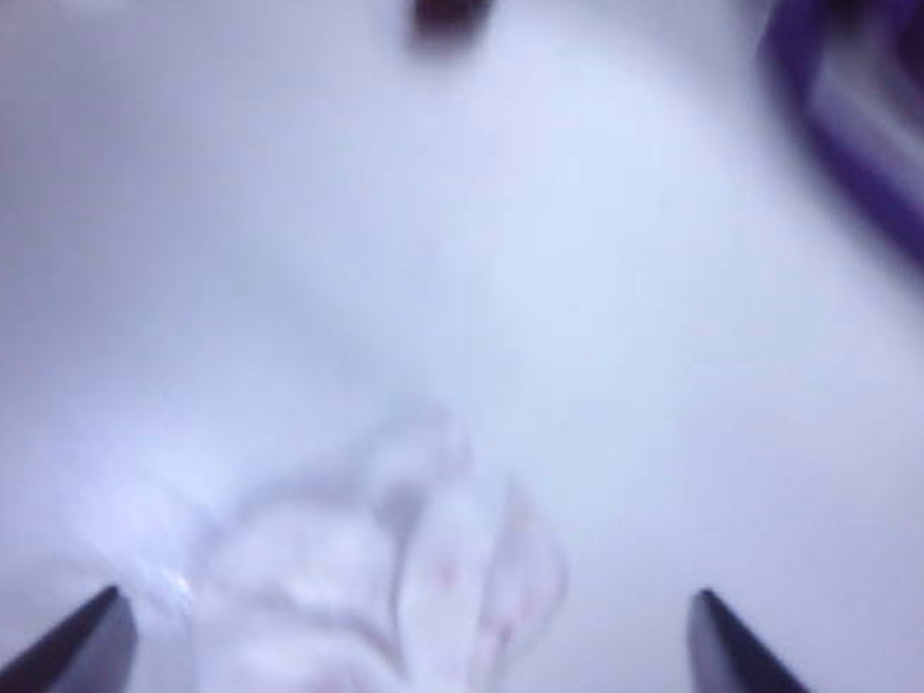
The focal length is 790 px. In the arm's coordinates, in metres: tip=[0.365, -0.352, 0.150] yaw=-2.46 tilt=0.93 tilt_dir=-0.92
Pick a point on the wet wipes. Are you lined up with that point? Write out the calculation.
Wet wipes: at (384, 577)
Spot straight below the gripper: (418, 620)
Error right in the picture: about -0.009 m
Error up in the picture: about 0.010 m
Picture right, in the arm's axes = (cos(yaw), sin(yaw)) = (cos(-2.46), sin(-2.46)) = (-0.777, -0.630)
Picture up, in the arm's axes = (-sin(yaw), cos(yaw)) = (0.630, -0.777)
Move = error right * picture right + error up * picture up = -0.009 * (-0.777, -0.630) + 0.010 * (0.630, -0.777) = (0.013, -0.002) m
Target = tip + move = (0.365, -0.352) + (0.013, -0.002) = (0.378, -0.354) m
Length of the move = sqrt(0.013^2 + (-0.002)^2) = 0.013 m
Lined up (within 0.02 m)? 0.013 < 0.02, so yes
